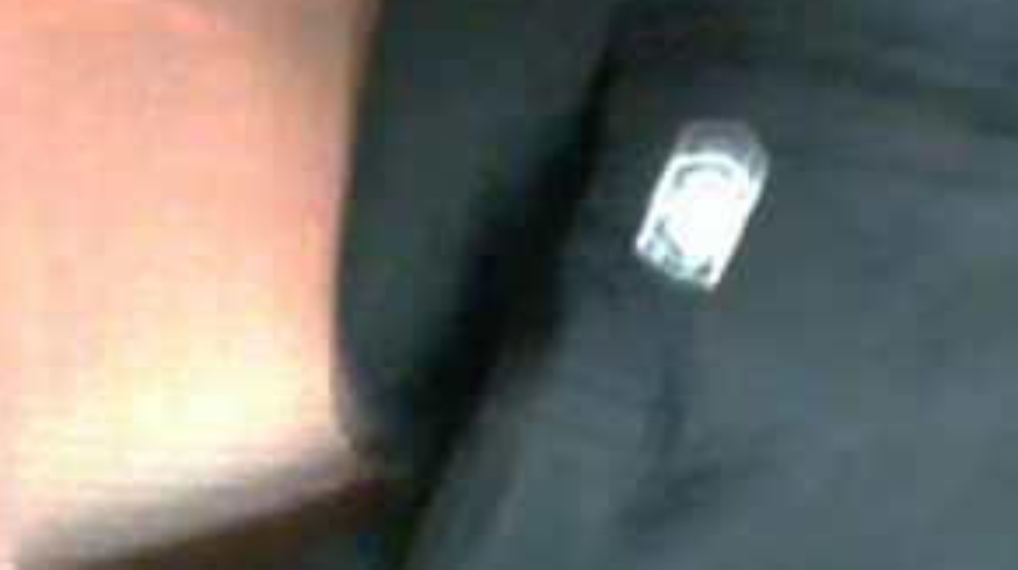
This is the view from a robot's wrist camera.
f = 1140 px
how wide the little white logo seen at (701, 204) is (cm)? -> Just about 2.0 centimeters.
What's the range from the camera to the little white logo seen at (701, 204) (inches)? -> Its depth is about 9.5 inches.
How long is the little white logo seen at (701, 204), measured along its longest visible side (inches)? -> Around 1.5 inches, longest side.
